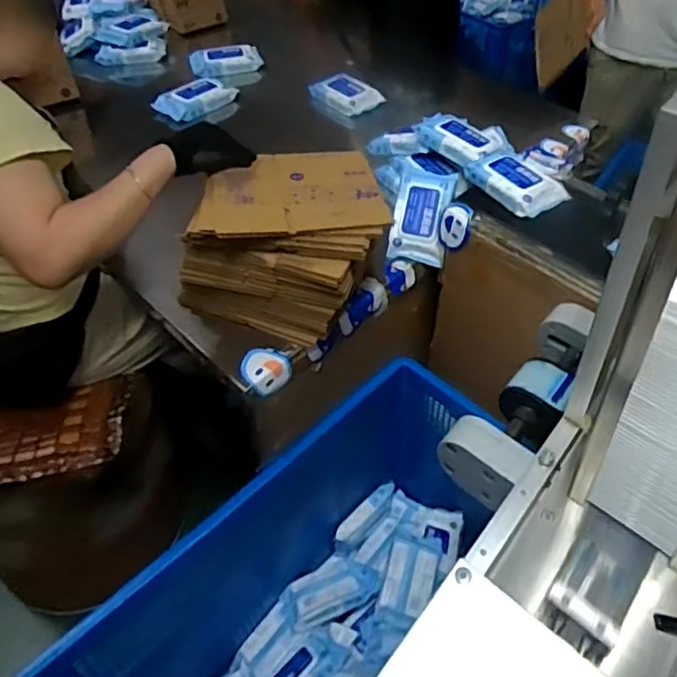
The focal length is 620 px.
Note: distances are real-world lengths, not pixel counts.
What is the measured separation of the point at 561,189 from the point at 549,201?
0.044m

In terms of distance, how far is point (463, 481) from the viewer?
2.327 ft

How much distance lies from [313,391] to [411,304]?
0.241 m

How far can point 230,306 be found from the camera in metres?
1.004

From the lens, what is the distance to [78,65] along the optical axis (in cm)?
159.8

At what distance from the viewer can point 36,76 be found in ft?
4.329

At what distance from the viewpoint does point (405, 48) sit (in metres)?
1.718

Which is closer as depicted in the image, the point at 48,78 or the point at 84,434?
the point at 84,434

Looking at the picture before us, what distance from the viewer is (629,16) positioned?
56.44 inches

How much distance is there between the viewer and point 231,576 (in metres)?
1.248

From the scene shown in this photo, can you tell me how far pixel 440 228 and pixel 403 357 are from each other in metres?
0.280

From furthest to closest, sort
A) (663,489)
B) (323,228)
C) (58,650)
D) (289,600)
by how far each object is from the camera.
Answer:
(289,600) > (58,650) > (323,228) > (663,489)

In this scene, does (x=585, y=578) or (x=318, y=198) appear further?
(x=318, y=198)

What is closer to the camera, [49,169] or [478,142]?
[49,169]

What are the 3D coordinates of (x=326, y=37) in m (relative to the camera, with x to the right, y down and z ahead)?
(-0.033, -0.905, 1.744)

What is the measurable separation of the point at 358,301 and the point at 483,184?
0.303 metres

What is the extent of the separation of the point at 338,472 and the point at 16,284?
2.249 feet

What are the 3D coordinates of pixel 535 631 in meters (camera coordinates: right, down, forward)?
(0.158, 0.221, 0.517)

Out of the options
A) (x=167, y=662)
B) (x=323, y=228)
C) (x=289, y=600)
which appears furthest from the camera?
(x=289, y=600)

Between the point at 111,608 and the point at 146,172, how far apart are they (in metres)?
0.635

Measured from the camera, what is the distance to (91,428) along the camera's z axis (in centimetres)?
111.1

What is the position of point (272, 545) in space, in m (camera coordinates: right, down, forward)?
(-0.110, 0.372, 1.303)

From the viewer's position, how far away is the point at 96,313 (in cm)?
110.1
